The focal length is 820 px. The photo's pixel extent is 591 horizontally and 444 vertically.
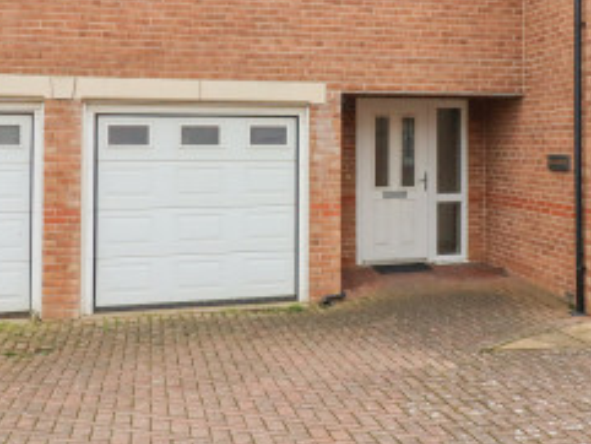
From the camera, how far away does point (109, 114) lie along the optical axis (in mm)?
9868

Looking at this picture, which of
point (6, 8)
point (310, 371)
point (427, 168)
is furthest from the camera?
point (427, 168)

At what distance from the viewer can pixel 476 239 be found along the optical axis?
1230cm

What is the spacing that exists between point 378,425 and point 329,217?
183 inches

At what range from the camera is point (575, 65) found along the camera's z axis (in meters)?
9.25

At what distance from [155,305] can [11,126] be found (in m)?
2.59

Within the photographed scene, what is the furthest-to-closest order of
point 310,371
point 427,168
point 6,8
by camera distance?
point 427,168 > point 6,8 > point 310,371

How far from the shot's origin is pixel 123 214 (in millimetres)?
9978

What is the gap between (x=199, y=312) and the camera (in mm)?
10073

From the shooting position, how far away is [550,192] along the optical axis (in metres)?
10.2

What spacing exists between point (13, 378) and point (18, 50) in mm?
3818

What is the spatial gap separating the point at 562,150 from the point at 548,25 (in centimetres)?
165

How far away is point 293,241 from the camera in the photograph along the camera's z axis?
1039 centimetres

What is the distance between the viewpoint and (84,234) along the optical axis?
9.88 m

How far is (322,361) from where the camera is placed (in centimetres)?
779

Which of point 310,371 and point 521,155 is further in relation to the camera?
point 521,155

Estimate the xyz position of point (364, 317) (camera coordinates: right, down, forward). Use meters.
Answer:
(0.81, 1.08, 9.57)

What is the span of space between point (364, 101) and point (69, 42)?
4167 mm

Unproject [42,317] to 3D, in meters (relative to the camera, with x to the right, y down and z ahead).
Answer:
(-2.75, 1.03, 9.90)

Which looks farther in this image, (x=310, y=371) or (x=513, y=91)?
(x=513, y=91)

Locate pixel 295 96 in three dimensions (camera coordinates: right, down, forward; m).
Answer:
(0.02, -1.53, 10.05)

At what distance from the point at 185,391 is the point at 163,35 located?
178 inches

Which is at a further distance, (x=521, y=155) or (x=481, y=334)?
(x=521, y=155)
